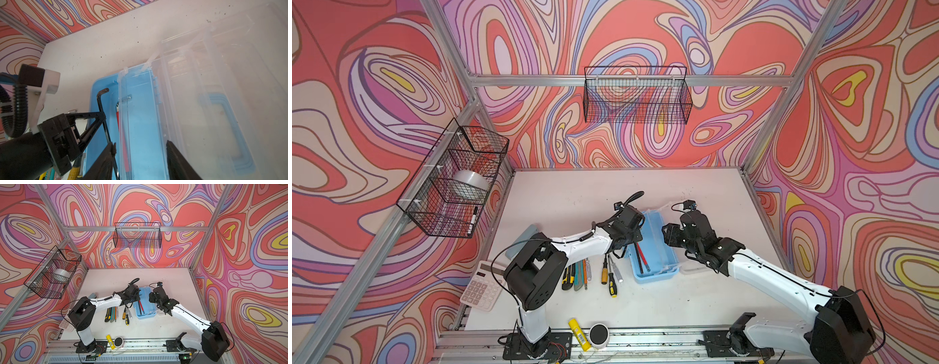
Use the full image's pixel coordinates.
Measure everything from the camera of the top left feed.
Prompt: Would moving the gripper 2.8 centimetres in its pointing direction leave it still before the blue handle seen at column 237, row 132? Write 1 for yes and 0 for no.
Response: 1

